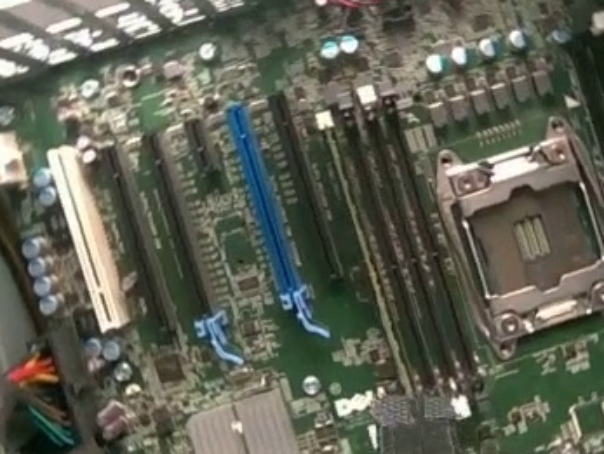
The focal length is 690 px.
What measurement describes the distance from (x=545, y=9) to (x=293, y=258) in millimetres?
171

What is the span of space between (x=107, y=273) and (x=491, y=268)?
178mm

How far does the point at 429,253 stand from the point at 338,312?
0.169 feet

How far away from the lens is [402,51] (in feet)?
1.049

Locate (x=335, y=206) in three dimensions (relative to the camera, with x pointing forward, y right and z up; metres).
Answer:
(0.328, 0.016, 0.010)

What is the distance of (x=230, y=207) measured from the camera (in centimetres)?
33.3

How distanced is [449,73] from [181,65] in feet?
0.419

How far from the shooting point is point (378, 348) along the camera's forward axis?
331 mm

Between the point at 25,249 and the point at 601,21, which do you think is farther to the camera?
the point at 25,249

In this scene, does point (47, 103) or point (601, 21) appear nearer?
point (601, 21)

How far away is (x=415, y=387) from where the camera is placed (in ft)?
1.075

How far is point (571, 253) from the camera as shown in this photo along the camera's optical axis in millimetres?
317

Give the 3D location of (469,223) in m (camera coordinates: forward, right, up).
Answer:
(0.319, 0.079, 0.002)

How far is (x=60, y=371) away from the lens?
0.321 metres

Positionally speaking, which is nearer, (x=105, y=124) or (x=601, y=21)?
(x=601, y=21)

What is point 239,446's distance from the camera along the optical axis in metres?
0.333

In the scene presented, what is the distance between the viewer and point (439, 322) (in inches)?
12.74

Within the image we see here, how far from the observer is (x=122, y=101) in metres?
0.334

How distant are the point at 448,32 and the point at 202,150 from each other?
0.129 metres

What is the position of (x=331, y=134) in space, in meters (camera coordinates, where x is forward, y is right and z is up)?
(0.306, 0.013, 0.042)

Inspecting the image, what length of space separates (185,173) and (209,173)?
0.038 feet
